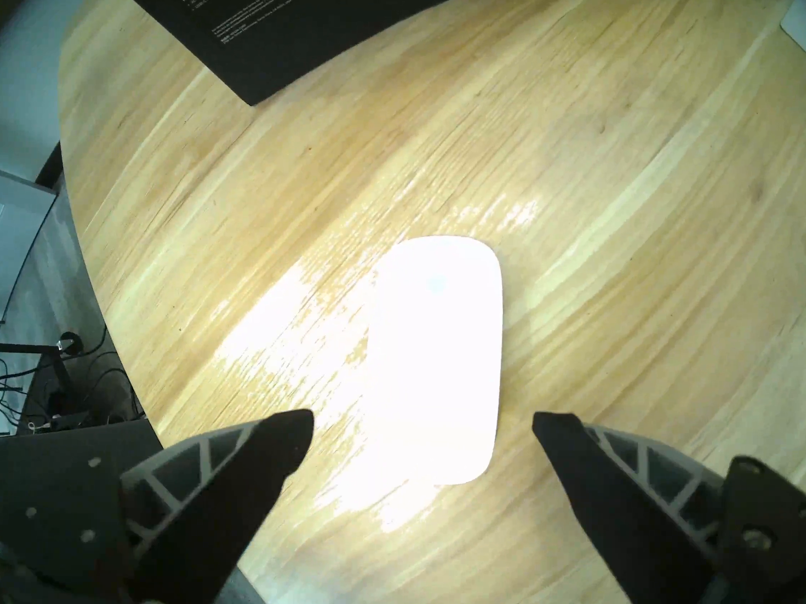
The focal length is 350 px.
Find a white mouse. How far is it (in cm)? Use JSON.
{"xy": [433, 358], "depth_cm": 15.2}
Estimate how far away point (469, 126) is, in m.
0.170
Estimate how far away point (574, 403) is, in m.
0.150
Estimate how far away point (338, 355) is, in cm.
17.3
